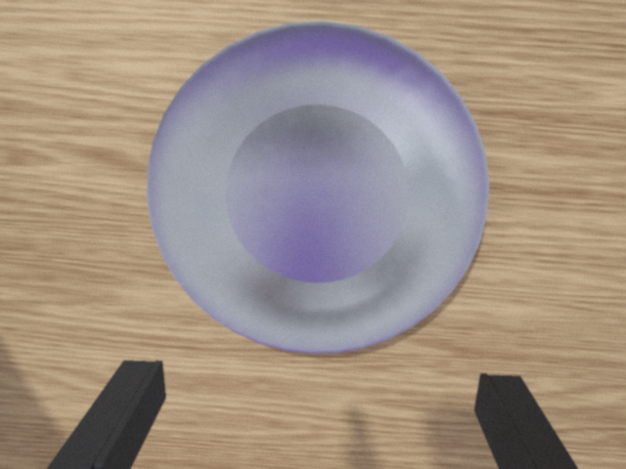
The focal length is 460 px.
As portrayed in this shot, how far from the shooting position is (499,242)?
0.33m

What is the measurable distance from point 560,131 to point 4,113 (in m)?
0.37

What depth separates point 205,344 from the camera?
1.189ft

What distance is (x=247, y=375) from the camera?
37.1 centimetres

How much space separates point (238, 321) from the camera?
0.33m

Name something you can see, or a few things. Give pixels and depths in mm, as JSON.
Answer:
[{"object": "plate", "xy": [317, 187], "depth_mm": 315}]

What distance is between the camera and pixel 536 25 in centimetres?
28.3

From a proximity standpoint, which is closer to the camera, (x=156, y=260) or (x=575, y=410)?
(x=156, y=260)

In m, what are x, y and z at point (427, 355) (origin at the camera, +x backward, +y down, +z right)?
(-0.360, 0.094, 0.089)

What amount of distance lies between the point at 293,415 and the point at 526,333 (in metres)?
0.20

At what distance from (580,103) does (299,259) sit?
211mm

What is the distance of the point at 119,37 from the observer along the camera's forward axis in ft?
0.96

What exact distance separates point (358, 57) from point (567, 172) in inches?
6.38

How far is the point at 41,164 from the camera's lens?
31.9cm

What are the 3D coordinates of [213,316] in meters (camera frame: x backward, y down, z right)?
(-0.327, 0.058, -0.070)

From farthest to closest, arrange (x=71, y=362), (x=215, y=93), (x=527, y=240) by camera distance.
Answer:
(x=71, y=362), (x=527, y=240), (x=215, y=93)

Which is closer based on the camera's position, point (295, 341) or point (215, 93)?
point (215, 93)

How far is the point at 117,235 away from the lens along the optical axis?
33.5 centimetres
